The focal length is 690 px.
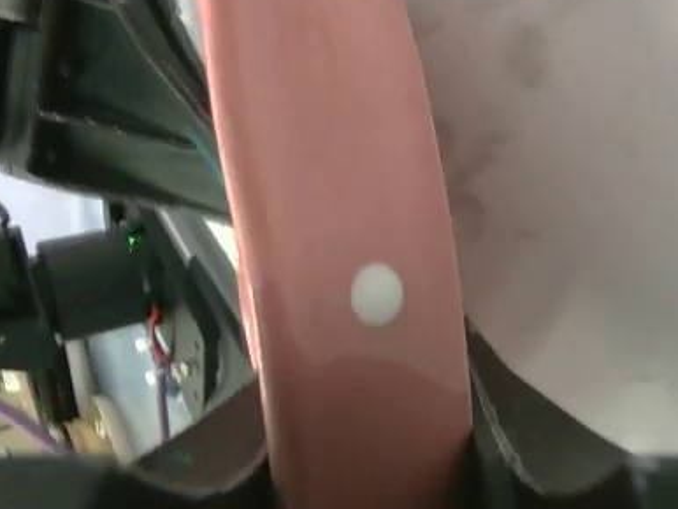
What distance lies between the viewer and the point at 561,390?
5.90 inches

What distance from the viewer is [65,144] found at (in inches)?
9.37

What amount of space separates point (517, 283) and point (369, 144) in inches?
3.46

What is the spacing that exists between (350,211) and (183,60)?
17.3 centimetres

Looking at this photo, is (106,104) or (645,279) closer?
(645,279)

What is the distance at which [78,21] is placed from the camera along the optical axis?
22.4 centimetres

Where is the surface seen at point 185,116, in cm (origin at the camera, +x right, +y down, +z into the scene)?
(-5.1, -4.6, 23.4)

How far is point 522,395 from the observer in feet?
0.313

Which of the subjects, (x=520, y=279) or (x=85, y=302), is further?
(x=85, y=302)

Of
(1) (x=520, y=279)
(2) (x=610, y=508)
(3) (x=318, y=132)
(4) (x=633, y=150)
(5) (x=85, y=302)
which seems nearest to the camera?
(2) (x=610, y=508)

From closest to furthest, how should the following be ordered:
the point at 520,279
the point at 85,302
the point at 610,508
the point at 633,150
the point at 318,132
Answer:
1. the point at 610,508
2. the point at 318,132
3. the point at 633,150
4. the point at 520,279
5. the point at 85,302

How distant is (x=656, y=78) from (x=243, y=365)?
26.9cm

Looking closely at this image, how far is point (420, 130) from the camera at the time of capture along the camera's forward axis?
82 millimetres

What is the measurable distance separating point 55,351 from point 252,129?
1.204 ft

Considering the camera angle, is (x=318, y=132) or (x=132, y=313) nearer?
(x=318, y=132)

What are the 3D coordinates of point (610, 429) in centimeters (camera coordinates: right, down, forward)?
(5.6, 3.6, 13.9)

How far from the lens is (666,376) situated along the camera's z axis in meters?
0.123

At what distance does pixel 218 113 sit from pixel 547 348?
103 mm

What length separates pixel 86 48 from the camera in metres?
0.228

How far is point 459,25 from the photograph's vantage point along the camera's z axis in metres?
0.155

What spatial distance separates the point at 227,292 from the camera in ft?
1.150

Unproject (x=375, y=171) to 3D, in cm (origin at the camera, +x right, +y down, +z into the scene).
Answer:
(0.4, -1.0, 7.9)

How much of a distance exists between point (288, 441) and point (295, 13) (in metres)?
0.047
